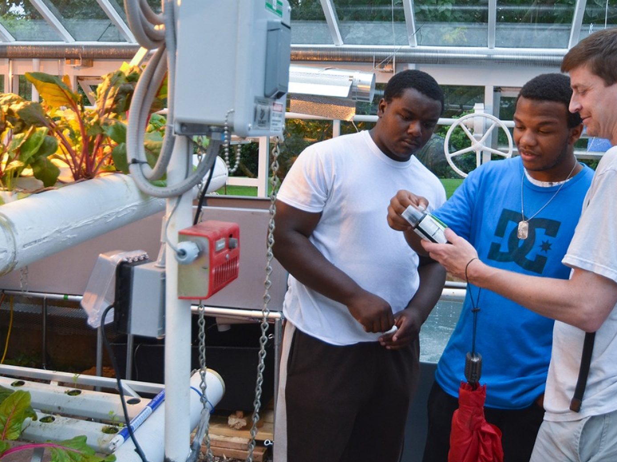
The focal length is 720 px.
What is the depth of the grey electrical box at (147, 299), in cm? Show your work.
Endpoints: (150, 262), (146, 337)
True size ≈ 11.8 cm
Size in pixels = √((150 - 146)² + (337 - 262)²) = 75 px
Distance = focal length · true size / size in pixels = 720 · 11.8 / 75 = 113.3 cm
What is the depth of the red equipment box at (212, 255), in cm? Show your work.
Endpoints: (208, 220), (208, 298)
True size ≈ 12.0 cm
Size in pixels = 298 - 220 = 78 px
Distance = focal length · true size / size in pixels = 720 · 12.0 / 78 = 110.8 cm
